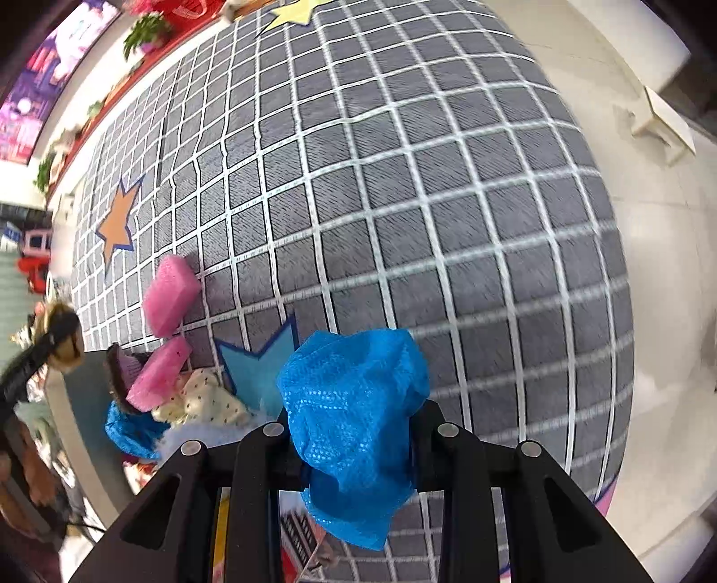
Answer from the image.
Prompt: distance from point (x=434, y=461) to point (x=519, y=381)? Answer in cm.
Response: 14.1

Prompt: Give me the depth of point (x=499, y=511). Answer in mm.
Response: 157

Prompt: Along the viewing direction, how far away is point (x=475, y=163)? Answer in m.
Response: 0.177

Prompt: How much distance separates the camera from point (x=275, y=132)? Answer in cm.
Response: 22.0

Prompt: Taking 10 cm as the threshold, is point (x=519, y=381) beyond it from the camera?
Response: Yes

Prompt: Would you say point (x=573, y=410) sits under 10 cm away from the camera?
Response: No

